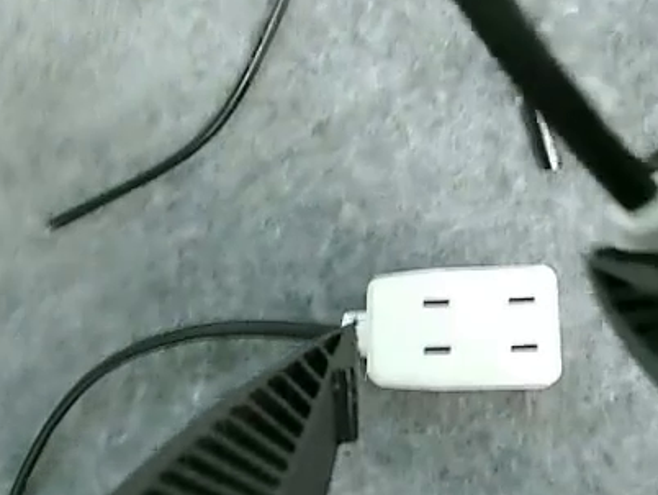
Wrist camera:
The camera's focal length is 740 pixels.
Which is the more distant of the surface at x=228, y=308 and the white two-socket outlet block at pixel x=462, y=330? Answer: The surface at x=228, y=308
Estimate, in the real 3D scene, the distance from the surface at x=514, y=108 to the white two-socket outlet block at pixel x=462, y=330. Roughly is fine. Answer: 7 cm
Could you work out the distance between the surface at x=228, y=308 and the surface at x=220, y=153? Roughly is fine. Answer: 5 cm
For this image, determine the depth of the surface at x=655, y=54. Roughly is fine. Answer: 20 cm
